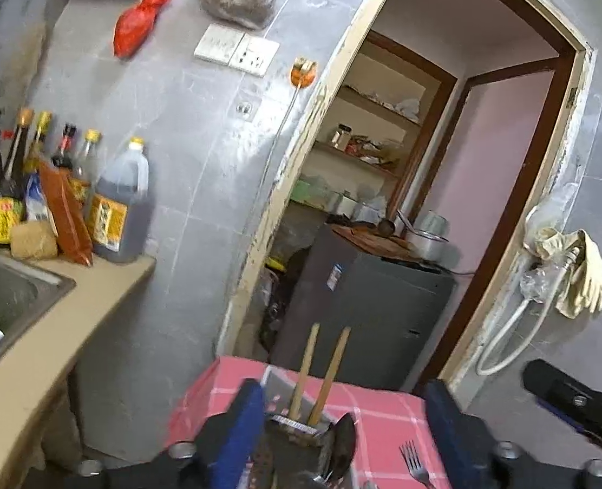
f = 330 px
(1) How distant is the spot at 537,302 from the point seen at 342,445? No need to be exact. Tell me briefly.
Solution: roughly 87 cm
(2) Quick one: depth of the point seen at 342,445? No need to be exact. Tell me briefly.
Solution: 19 cm, roughly.
(3) How much is the distance from the spot at 308,225 to the spot at 540,252? No need to be exact. Tell me briefly.
Solution: Roughly 145 cm in a straight line.
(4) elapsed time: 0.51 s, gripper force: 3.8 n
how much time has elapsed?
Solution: 0.51 s
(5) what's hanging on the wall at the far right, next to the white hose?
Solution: it's a pair of pale rubber gloves.
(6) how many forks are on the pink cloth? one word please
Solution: one
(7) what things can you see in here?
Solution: bottles, a sink, a fork, gloves, shelves, a pot, a pink tablecloth
